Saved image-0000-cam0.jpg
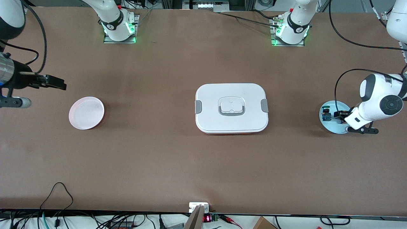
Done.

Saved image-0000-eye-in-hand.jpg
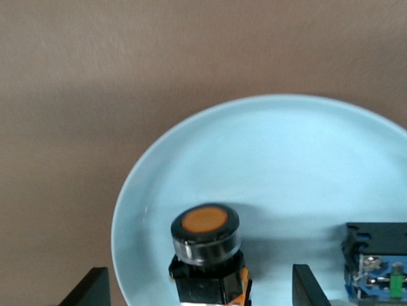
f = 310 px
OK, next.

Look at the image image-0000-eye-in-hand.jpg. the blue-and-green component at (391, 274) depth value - 134 mm.
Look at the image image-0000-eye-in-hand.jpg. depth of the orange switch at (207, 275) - 154 mm.
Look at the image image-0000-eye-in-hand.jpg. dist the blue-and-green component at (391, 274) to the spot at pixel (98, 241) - 167 mm.
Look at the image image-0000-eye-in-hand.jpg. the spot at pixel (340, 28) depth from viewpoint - 135 mm.
